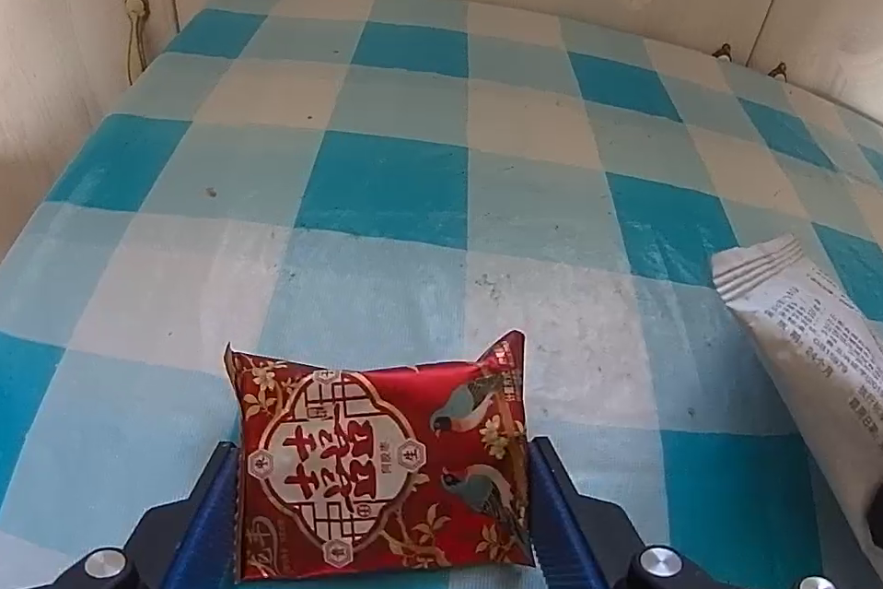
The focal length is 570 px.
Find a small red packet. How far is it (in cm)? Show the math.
Position in the image: (374, 470)
Opposite edges: (241, 465), (525, 448)
Size in pixels = √((525 − 241)² + (465 − 448)²) = 285 px
Real size ≈ 5.9 cm
Depth = focal length × real size / size in pixels = 570 × 5.9 / 285 = 11.8 cm
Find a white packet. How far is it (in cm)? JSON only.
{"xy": [798, 333], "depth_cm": 10.4}
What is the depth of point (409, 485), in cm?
10.9
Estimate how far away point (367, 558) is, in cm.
10.7
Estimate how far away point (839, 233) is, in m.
0.20
